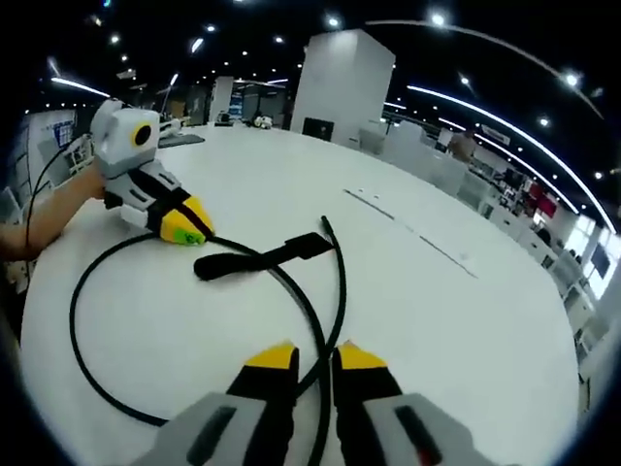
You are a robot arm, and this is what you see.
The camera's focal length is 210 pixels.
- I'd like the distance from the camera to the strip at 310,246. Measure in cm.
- 21.6 cm.
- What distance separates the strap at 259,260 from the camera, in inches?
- 6.9 in.
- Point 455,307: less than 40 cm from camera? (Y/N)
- Y.
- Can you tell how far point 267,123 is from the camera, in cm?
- 117.6 cm.
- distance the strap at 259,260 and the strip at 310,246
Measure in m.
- 0.061 m.
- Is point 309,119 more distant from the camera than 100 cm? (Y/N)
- Y.
